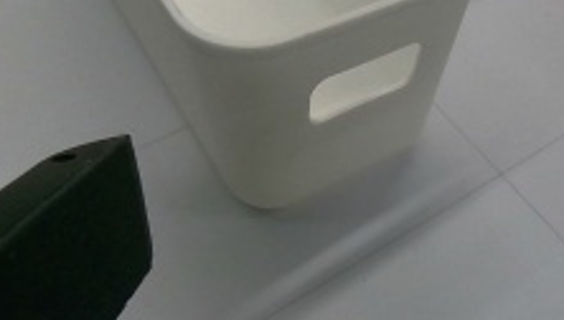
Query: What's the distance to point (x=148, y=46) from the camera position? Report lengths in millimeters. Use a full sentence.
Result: Looking through the camera, point (x=148, y=46) is about 252 mm away.
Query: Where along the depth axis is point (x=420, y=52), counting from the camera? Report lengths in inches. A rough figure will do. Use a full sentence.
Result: The range from the camera to point (x=420, y=52) is 7 in.
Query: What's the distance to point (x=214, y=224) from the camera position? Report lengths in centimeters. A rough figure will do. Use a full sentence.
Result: The depth of point (x=214, y=224) is 22 cm.
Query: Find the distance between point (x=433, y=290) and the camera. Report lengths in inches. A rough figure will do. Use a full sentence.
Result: The camera sees point (x=433, y=290) at a depth of 8 in.
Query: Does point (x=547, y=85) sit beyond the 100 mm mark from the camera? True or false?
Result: True.
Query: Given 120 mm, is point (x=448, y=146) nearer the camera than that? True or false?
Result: False.
